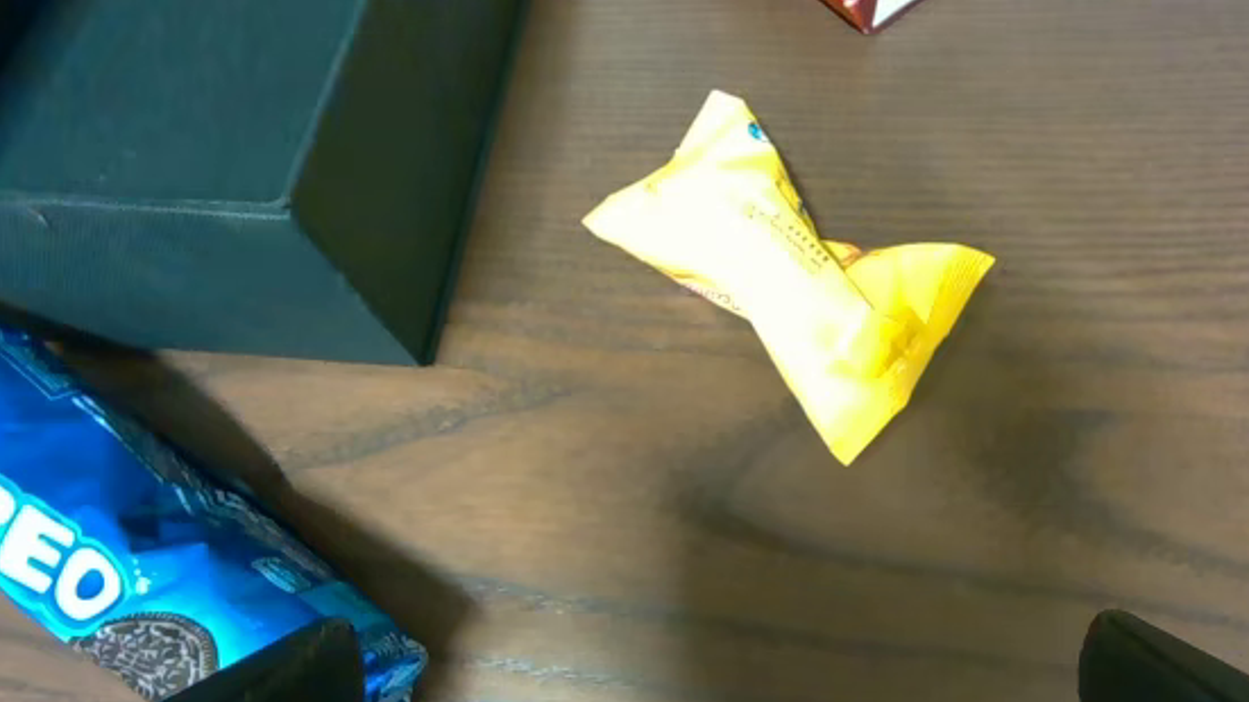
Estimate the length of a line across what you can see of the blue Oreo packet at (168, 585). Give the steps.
Physical size ≈ 4.9 cm
Edge pixels: (108, 666), (237, 494)
Size in the image = √((237 - 108)² + (666 - 494)²) = 215 px
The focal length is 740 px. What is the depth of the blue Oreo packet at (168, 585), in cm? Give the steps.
Distance = focal length · physical size / size in the image = 740 · 4.9 / 215 = 16.9 cm
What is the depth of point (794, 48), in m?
0.28
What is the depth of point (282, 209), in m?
0.15
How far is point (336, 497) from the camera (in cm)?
21.1
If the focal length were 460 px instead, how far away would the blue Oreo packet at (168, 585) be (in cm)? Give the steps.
Distance = focal length · physical size / size in the image = 460 · 4.9 / 215 = 10.5 cm
